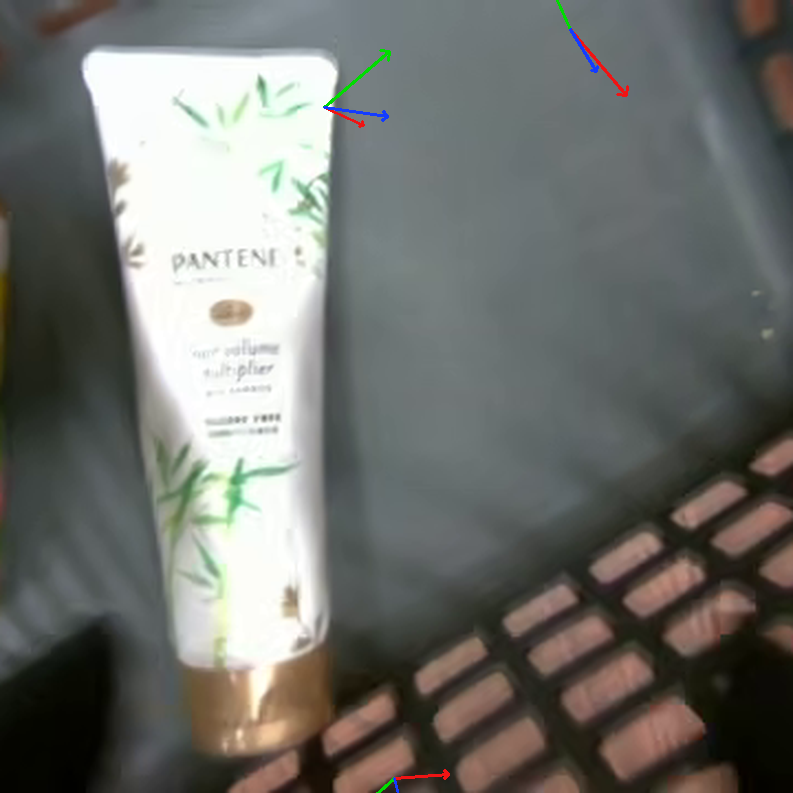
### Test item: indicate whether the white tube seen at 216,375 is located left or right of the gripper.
Left.

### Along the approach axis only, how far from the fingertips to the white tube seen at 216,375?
11.6 centimetres.

